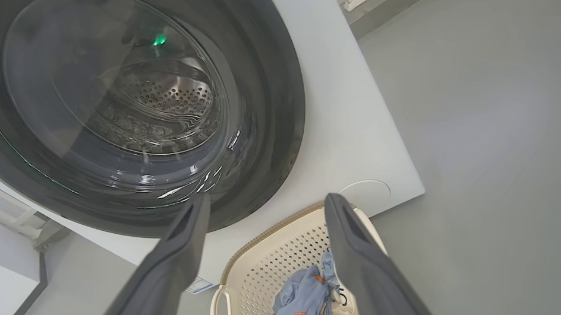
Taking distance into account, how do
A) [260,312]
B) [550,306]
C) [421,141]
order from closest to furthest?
1. [550,306]
2. [260,312]
3. [421,141]

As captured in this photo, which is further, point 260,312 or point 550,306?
point 260,312

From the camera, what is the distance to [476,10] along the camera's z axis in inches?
34.51

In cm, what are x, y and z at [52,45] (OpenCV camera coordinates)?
(-28.5, -14.1, 34.7)

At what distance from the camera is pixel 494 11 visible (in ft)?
2.722

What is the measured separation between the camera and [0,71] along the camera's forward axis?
0.339 meters

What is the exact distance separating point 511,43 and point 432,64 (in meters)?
0.171

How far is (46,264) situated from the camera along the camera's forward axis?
158.1 cm

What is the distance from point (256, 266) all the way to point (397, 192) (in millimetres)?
304

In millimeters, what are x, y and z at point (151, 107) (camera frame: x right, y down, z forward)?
(-201, -79, 445)

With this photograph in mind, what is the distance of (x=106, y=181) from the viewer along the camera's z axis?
0.469 meters

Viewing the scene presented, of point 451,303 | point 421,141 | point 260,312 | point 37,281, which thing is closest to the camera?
point 451,303

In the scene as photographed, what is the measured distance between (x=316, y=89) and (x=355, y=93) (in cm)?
5.5

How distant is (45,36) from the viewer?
1.100ft

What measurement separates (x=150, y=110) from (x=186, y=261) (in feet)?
1.378

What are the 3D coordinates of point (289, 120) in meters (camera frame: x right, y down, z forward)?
(0.009, -0.047, 0.372)

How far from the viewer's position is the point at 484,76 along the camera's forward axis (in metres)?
0.699

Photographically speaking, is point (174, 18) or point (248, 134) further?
point (248, 134)

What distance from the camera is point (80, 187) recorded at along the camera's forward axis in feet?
1.478

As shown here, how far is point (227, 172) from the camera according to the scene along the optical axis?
0.439m

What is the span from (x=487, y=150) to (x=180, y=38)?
570mm

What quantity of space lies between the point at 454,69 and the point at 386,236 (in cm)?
48.2

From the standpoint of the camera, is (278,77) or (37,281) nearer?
(278,77)
